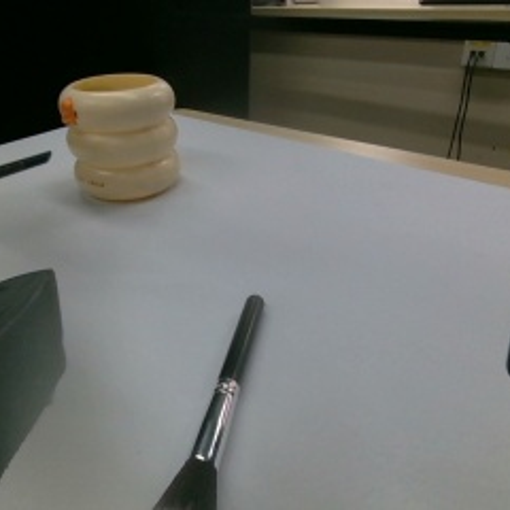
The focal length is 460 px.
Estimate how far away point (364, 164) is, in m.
0.488
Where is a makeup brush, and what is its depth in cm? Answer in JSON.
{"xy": [224, 392], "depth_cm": 21.9}
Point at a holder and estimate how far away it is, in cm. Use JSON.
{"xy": [117, 132], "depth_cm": 39.4}
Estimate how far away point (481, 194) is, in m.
0.416
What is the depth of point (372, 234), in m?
0.361
